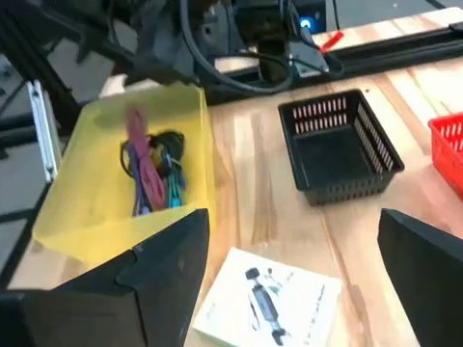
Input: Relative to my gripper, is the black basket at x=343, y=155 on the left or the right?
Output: right
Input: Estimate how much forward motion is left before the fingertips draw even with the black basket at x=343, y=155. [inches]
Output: 11.7 in
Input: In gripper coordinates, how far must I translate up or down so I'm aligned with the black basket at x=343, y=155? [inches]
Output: down by 2.7 in
